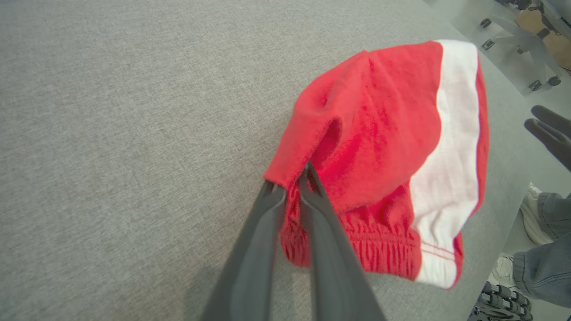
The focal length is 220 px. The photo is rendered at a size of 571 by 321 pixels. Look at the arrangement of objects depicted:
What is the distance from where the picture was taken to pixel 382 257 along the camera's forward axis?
0.12 meters

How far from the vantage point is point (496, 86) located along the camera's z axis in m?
0.34

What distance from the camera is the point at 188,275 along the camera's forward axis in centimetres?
11.8

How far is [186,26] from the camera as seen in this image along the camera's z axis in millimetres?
196

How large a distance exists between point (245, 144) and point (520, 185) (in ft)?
1.13

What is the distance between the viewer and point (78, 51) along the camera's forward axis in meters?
0.16

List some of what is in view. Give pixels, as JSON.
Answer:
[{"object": "garment", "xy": [379, 142]}]

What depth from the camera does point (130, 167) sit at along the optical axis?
0.13 m

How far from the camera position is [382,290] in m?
0.15

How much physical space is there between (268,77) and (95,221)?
6.26 inches

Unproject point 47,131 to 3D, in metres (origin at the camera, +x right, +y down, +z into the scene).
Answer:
(-0.146, -0.014, 0.127)

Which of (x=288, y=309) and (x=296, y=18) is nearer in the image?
(x=288, y=309)

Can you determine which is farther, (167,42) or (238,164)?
(167,42)

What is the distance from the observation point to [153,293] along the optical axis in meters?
0.11

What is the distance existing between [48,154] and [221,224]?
110mm

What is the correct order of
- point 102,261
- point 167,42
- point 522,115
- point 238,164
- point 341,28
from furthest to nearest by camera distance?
point 522,115 → point 341,28 → point 167,42 → point 238,164 → point 102,261

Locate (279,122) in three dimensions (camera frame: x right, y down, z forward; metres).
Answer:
(-0.004, -0.025, 0.177)

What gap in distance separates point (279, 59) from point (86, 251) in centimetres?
20.0
